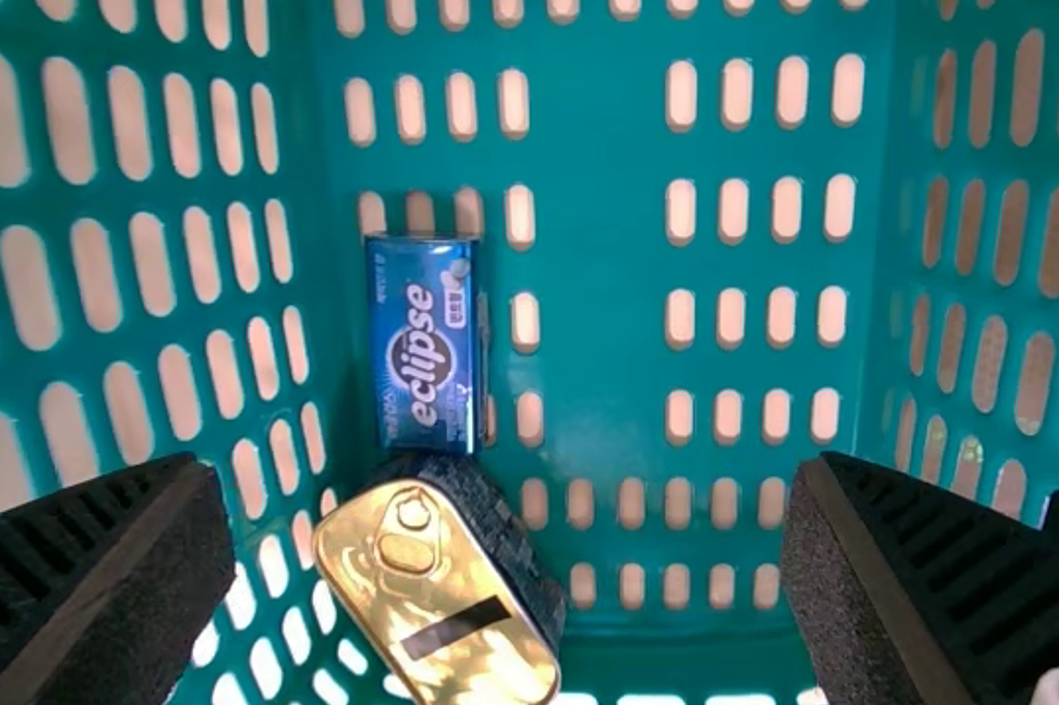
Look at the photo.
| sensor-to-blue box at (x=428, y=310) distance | 26 cm. |
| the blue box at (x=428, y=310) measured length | 7 cm. |
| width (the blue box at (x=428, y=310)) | 4 cm. |
